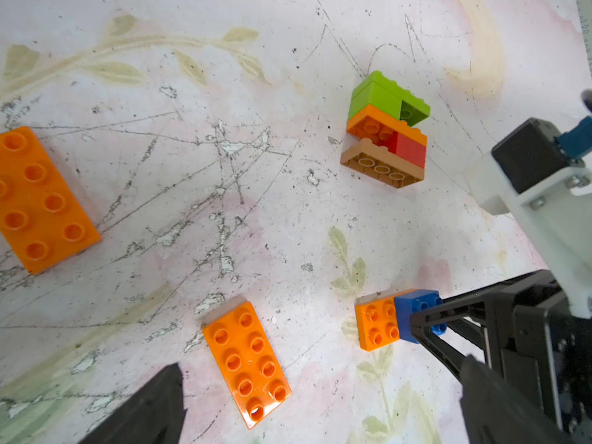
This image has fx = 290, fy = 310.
[request] How far would my fingertips travel in a straight line to get to the blue square lego brick at (415, 301) in centimeters?
[reply] About 14.9 centimetres
[request] How far apart sideways are the gripper tips and the orange oblong brick at (377, 328), and in what direction in centimeters?
[reply] 4.2 centimetres right
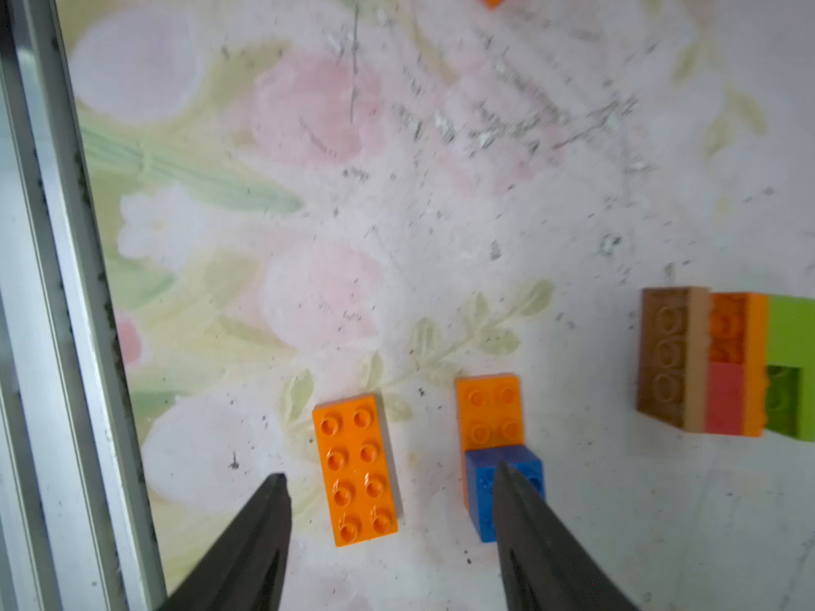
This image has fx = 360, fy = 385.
[request] How far would my fingertips travel in a straight line to get to the orange brick at (352, 452) in centimeters?
[reply] About 9.1 centimetres
[request] How far apart sideways are the gripper tips and the blue square lego brick at (481, 459), and in what direction in centimeters?
[reply] 4.3 centimetres right
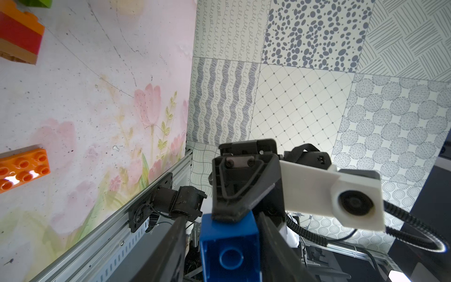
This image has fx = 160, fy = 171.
[request] How far would my fingertips travel in a straight line to get to the blue square lego brick in centimeters?
[reply] About 1.5 centimetres
